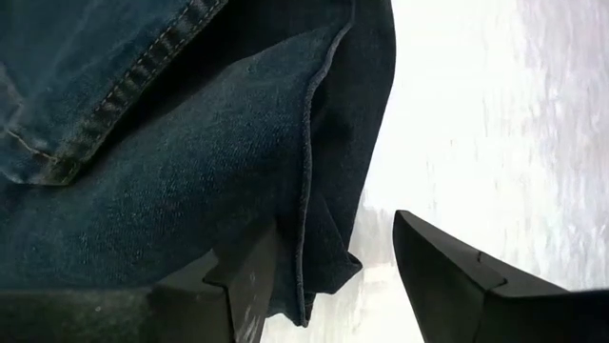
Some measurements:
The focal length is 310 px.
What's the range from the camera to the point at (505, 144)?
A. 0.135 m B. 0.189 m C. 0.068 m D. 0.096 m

B.

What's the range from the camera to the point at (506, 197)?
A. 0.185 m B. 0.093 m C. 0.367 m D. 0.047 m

A.

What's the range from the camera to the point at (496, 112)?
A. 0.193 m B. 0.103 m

A.

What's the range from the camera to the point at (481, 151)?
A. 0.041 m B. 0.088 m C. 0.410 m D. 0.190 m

D.

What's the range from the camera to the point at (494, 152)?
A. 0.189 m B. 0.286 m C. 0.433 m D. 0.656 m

A.

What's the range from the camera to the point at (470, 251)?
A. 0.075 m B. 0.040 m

A.

